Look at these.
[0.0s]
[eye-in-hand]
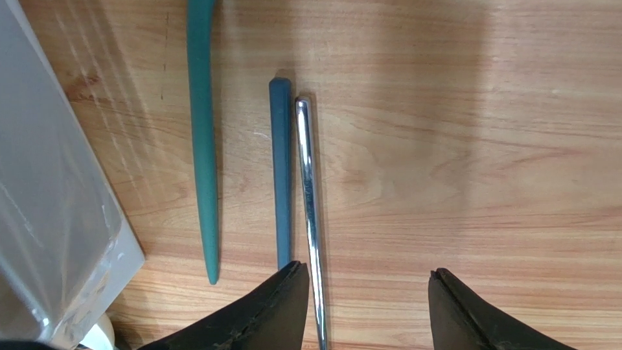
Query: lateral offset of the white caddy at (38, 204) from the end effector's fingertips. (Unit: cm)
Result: 8.4 cm left
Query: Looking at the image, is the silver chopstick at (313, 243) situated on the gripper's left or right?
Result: left
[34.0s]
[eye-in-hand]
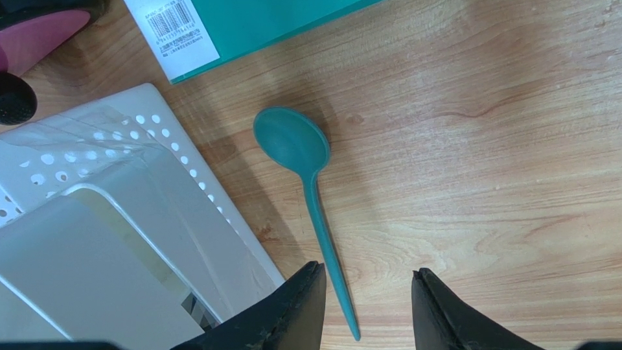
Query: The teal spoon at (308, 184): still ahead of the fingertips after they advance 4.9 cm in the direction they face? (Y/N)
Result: Y
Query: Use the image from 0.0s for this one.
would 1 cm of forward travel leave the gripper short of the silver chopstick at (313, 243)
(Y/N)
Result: Y
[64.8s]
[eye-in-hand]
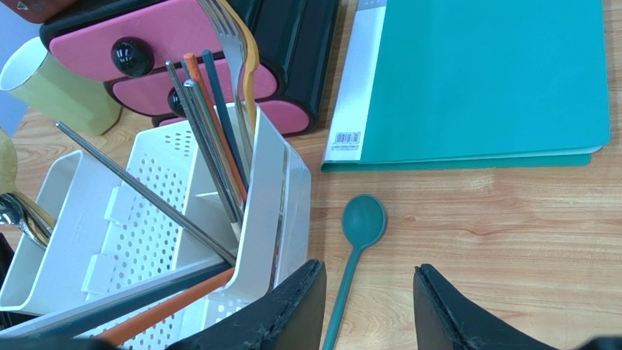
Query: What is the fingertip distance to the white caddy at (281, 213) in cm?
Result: 16.0 cm
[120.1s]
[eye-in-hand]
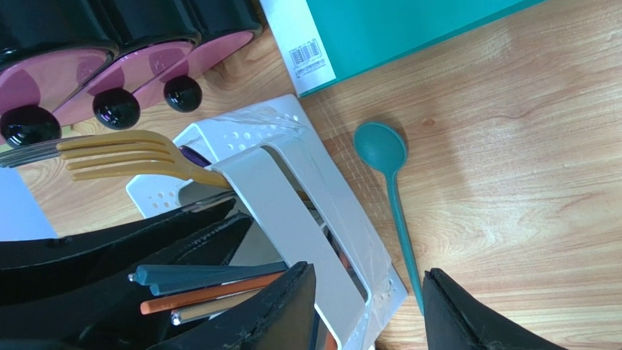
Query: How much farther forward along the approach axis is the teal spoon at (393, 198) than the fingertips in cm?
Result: 14.3 cm
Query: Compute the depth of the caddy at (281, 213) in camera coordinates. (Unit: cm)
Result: 22.9 cm
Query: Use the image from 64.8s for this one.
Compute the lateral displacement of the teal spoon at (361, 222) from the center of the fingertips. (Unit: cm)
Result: 0.7 cm left
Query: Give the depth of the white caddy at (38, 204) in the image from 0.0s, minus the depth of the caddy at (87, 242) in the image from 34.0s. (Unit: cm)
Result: -4.9 cm
